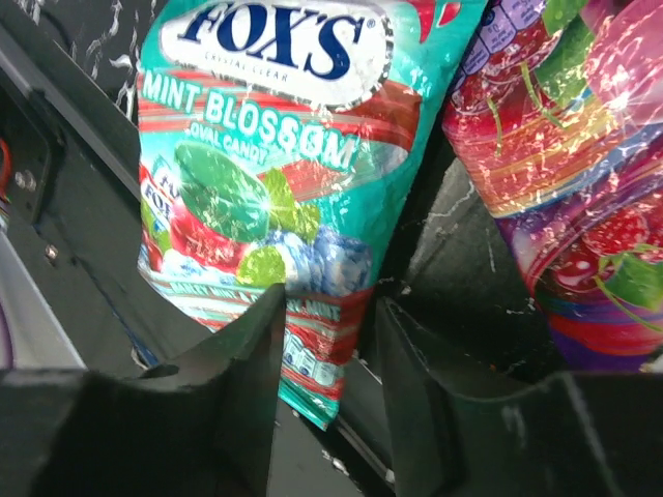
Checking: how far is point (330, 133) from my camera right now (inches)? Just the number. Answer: 4.8
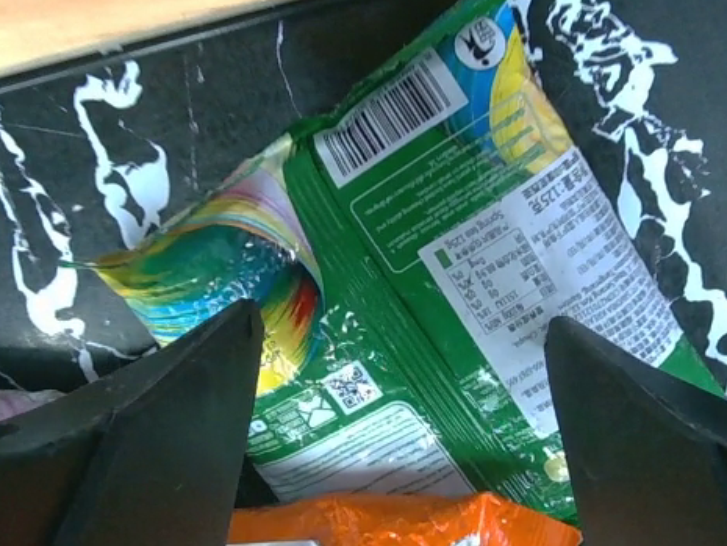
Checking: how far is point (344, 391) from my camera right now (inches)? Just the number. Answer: 6.2
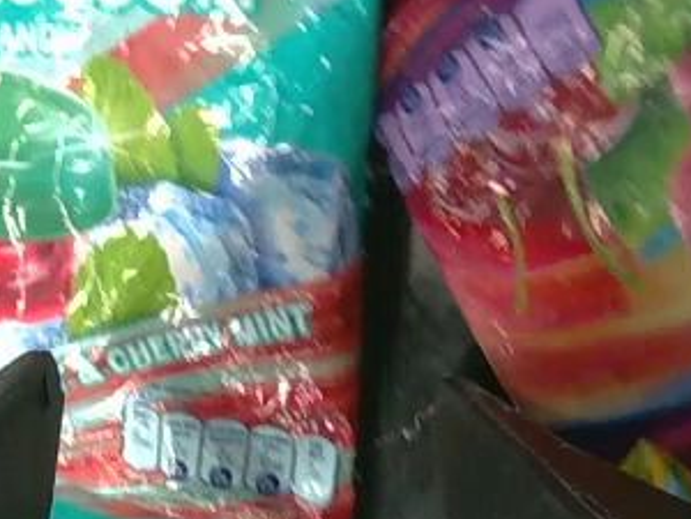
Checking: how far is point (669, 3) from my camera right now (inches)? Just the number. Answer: 4.4
